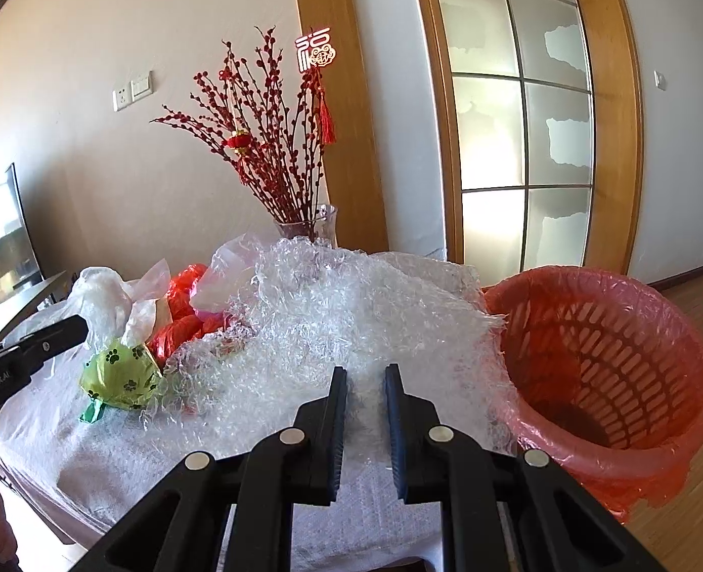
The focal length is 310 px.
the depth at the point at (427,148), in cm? about 88.0 centimeters
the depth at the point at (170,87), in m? about 0.724 meters
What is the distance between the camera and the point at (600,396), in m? about 0.328 meters
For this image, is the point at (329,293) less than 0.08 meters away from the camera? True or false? false
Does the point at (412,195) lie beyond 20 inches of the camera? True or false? true
